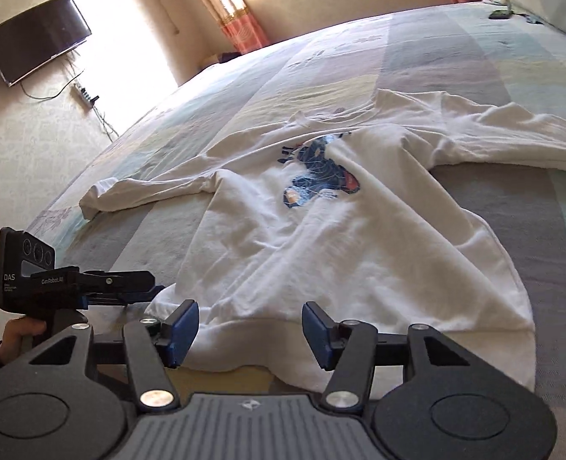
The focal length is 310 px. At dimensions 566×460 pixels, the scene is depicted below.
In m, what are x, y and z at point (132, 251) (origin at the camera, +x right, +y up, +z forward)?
(-0.234, -0.034, 0.450)

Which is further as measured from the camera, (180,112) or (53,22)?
(53,22)

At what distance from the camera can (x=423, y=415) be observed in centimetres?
5.0

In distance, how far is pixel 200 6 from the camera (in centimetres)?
225.4

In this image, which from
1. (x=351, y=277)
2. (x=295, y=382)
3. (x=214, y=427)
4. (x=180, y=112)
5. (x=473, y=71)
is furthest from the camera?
(x=180, y=112)

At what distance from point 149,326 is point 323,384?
0.483 ft

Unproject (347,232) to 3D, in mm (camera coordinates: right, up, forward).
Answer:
(62, -2, 297)

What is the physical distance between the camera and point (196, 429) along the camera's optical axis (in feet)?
0.156

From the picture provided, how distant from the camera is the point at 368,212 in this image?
0.299 meters

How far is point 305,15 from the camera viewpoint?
2.147 m

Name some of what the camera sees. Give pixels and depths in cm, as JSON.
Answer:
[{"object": "bed", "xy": [451, 51], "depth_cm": 53.4}]

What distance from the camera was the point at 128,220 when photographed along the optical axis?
53.5 centimetres

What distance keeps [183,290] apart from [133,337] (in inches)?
10.17

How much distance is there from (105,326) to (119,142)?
1078 mm

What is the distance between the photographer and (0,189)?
1.202 meters

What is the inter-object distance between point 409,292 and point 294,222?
0.505 ft

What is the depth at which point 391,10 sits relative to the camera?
6.106ft

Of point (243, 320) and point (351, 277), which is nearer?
point (243, 320)
